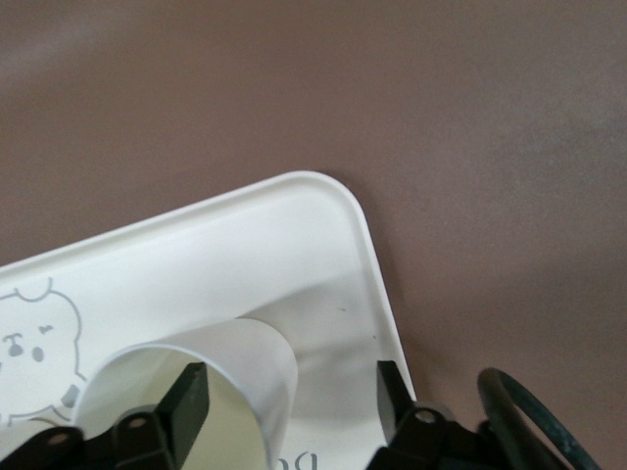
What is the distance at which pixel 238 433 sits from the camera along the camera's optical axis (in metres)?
0.190

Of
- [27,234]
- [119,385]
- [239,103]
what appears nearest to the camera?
[119,385]

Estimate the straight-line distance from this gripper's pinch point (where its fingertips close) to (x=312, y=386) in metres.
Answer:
0.049

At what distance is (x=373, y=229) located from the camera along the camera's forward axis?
200mm

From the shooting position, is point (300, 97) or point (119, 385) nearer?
point (119, 385)

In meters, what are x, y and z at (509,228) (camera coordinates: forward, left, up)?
(0.187, -0.096, 0.004)

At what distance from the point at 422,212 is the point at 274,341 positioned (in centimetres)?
10.1

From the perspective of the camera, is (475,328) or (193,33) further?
(193,33)

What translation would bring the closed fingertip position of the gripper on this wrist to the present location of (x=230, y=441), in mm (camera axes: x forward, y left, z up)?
(22, 31, -41)

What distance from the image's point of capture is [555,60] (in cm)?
18.1

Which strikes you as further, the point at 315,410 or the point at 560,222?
the point at 315,410

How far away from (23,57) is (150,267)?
0.161 m

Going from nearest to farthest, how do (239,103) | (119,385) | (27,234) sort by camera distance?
(119,385), (239,103), (27,234)

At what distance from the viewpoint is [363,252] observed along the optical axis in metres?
0.197

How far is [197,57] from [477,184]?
17.0cm

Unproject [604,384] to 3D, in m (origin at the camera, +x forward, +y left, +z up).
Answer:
(0.180, -0.138, -0.071)

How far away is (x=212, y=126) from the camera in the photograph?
216mm

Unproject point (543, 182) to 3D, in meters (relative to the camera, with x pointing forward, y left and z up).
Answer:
(0.183, -0.111, 0.026)

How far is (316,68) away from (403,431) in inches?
6.99

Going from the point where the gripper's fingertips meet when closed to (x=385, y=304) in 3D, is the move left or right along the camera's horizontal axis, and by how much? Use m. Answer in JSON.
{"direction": "right", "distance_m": 0.046}

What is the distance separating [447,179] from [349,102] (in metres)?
0.065

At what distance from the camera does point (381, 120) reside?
198 millimetres

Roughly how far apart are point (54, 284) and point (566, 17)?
0.323m

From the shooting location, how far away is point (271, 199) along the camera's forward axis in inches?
8.20

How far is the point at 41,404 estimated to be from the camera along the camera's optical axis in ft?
0.799

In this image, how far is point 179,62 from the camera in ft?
0.720

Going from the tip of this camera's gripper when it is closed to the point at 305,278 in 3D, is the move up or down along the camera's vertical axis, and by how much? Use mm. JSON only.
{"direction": "up", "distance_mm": 37}
